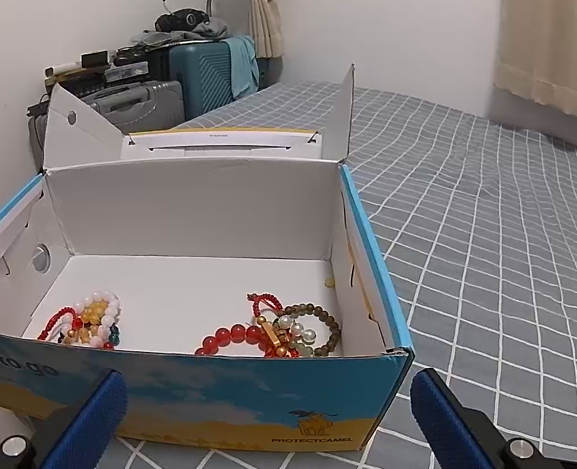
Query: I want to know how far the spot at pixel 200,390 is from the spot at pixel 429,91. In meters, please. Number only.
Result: 1.285
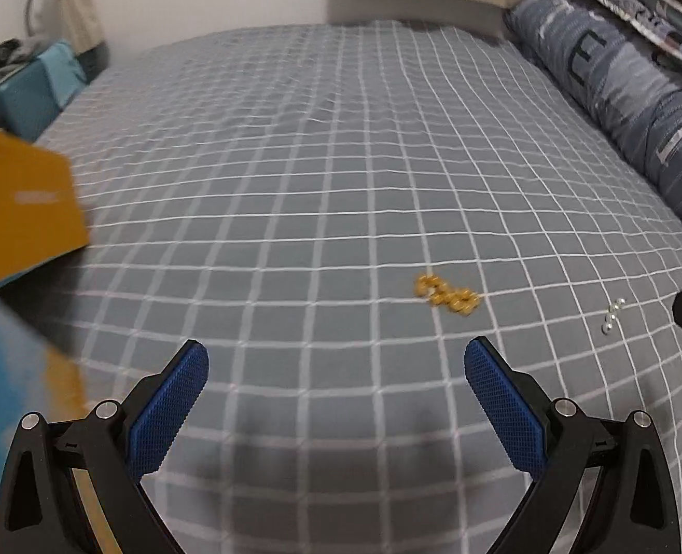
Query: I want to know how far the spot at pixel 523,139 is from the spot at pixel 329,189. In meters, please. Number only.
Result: 0.365
